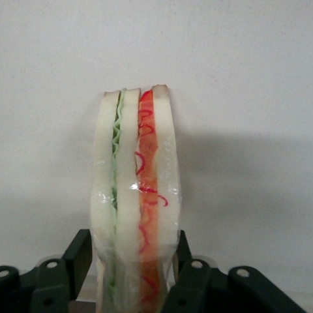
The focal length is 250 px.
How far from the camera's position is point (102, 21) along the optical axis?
0.17 meters

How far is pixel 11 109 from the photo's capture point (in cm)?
18.9

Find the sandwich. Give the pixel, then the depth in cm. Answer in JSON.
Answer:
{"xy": [136, 183], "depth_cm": 12.4}

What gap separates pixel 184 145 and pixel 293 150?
0.276ft

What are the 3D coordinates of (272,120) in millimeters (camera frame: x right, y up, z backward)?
(87, 27, -190)

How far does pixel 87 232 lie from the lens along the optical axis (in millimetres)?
149

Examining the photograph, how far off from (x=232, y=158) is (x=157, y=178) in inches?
3.70

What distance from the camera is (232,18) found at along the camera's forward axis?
173 mm

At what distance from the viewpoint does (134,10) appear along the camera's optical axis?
17.2 cm

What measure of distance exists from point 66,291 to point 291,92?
18.7 centimetres

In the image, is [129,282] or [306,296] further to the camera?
[306,296]

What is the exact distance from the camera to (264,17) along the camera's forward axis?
0.17m

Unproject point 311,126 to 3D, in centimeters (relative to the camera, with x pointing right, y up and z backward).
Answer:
(11.6, 2.2, -19.1)

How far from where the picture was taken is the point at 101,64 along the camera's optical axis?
181mm

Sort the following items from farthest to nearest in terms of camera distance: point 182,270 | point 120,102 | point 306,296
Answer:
1. point 306,296
2. point 120,102
3. point 182,270

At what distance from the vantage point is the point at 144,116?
144 mm

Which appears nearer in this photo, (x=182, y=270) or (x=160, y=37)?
(x=182, y=270)

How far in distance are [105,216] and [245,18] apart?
0.517 feet
